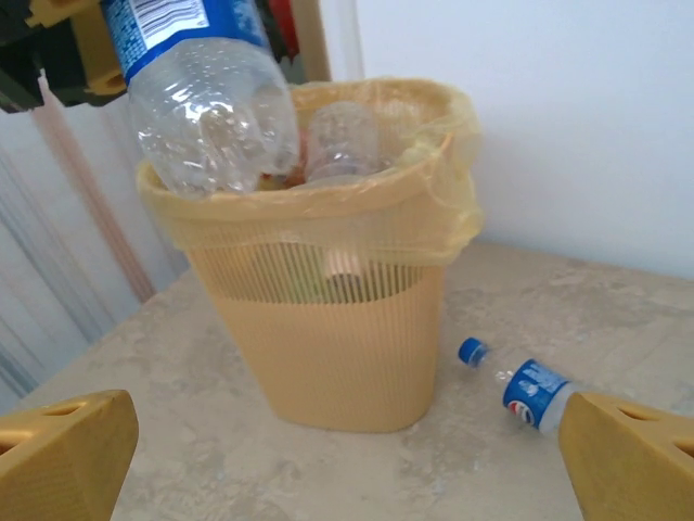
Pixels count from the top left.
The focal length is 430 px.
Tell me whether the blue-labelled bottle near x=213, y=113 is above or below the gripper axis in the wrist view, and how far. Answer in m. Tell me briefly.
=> 0.050 meters up relative to the gripper axis.
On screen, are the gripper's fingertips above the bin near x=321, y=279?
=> No.
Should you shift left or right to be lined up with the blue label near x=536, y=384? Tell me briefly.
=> Easy: right.
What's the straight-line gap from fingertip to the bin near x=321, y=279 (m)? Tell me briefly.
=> I estimate 0.229 meters.
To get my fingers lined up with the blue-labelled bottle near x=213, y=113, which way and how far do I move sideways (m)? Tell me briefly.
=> Looks like 0.048 meters left.
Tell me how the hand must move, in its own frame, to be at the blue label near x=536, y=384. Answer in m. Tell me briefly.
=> It's 0.179 meters right, 0.218 meters down and 0.241 meters forward.
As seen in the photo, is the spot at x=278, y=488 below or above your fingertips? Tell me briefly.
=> In the photo, the spot at x=278, y=488 is below the fingertips.
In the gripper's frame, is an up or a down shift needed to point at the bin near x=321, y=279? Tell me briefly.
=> Go down.
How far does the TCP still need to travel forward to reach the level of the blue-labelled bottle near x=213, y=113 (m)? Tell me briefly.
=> 0.089 meters ahead.
